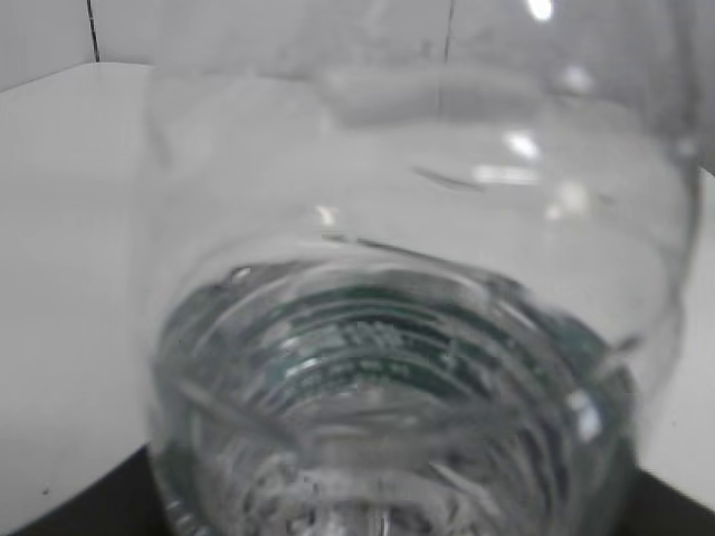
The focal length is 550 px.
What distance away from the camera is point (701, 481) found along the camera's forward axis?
18.8 centimetres

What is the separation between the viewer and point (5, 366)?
0.672ft

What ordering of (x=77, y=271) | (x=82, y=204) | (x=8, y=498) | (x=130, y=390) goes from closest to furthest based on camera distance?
(x=8, y=498) < (x=130, y=390) < (x=77, y=271) < (x=82, y=204)

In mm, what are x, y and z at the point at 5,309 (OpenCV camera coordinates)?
(-150, 26, 236)

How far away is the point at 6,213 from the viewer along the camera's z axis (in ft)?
1.018

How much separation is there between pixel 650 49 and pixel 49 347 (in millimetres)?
611

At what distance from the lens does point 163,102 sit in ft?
1.697

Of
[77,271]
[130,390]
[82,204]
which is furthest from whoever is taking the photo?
[82,204]

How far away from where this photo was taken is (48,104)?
1.586 ft

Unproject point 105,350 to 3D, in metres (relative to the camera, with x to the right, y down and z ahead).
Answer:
(-0.100, 0.040, 0.220)

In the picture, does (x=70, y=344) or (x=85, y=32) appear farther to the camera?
(x=85, y=32)

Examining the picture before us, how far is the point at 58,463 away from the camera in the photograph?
0.550ft

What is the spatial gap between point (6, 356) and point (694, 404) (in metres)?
0.267

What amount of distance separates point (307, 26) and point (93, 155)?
30.3 centimetres

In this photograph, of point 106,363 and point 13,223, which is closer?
point 106,363

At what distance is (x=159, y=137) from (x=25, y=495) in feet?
1.090

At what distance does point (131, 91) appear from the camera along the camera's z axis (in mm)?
535

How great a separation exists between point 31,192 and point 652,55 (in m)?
0.586

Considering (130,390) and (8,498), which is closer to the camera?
(8,498)

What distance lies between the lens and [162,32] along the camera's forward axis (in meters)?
0.600

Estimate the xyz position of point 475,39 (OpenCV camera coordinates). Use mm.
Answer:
(126, -226, 593)

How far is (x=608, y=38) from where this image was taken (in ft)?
1.902

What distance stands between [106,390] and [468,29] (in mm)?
526
